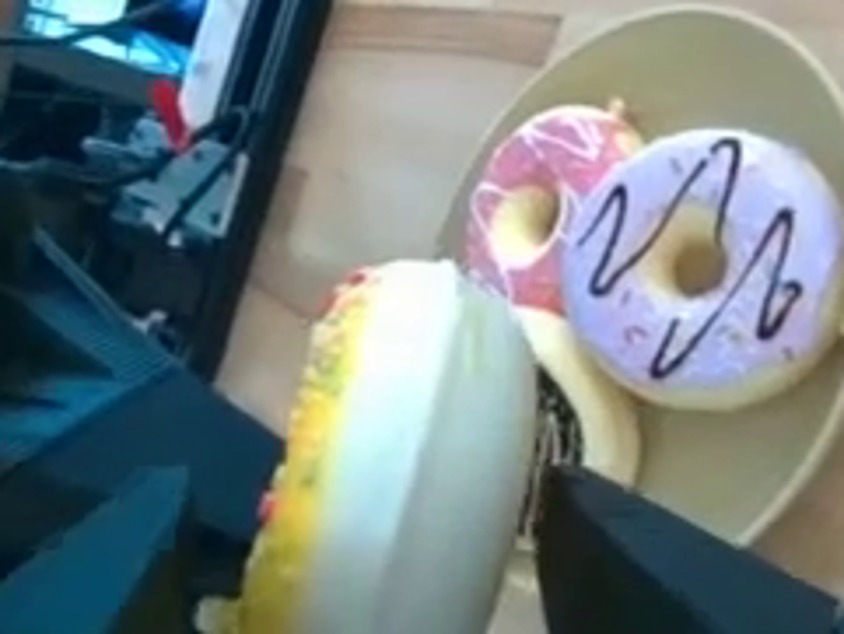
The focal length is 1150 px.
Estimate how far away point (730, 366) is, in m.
0.318
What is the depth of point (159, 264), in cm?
65.2
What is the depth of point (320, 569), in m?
0.095
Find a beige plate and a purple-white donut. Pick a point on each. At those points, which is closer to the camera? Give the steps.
Beige plate: at (702, 64), depth ≈ 36.3 cm
Purple-white donut: at (712, 239), depth ≈ 32.8 cm
Compare the depths: 32.8 < 36.3
Answer: purple-white donut
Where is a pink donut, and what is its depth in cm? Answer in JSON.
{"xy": [572, 141], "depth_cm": 39.2}
